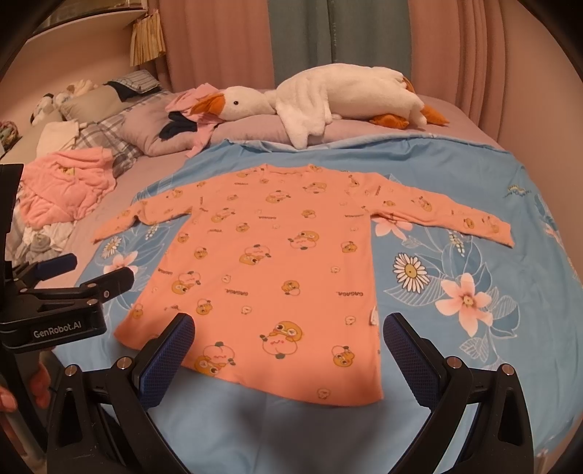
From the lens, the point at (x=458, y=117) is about 0.707 m away.
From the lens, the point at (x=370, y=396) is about 0.189 m away.
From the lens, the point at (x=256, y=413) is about 0.188 m away.
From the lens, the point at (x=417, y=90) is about 0.913 m away.
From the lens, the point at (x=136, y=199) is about 0.511 m away.
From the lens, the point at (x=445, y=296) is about 0.257 m away.
